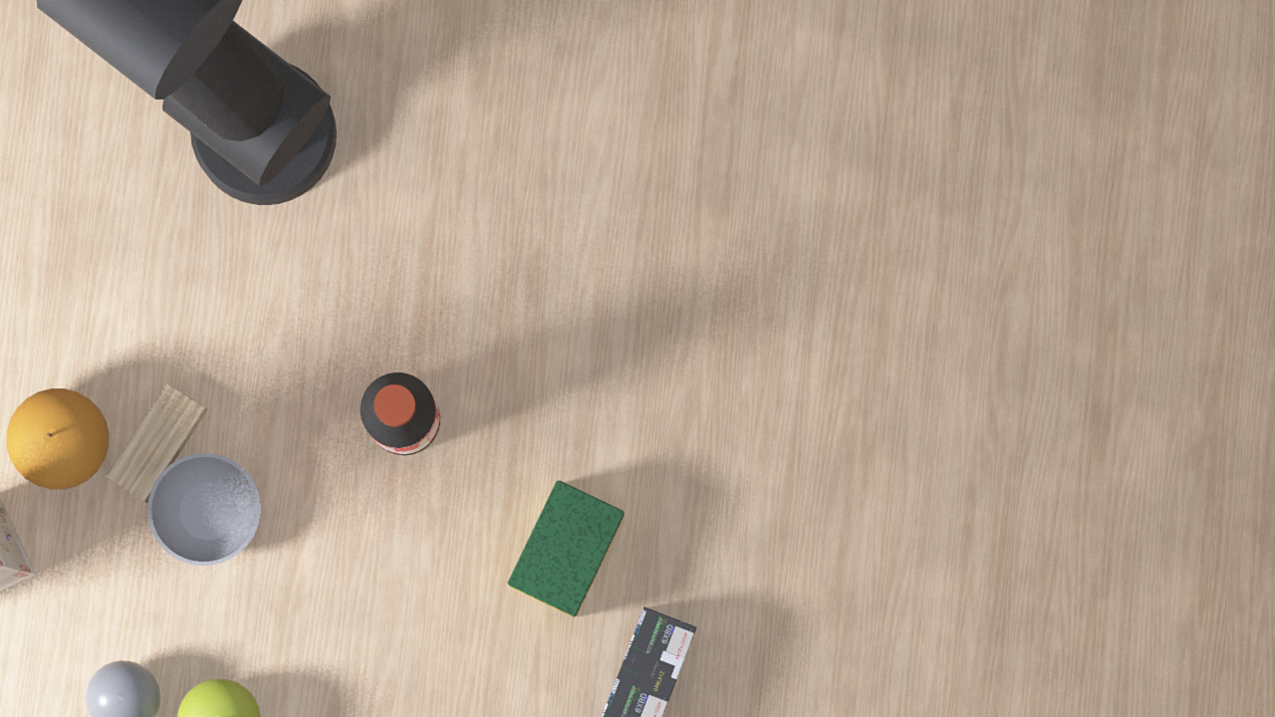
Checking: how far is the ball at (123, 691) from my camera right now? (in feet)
8.7
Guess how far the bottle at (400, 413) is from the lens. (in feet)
8.6
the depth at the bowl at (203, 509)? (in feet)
9.0
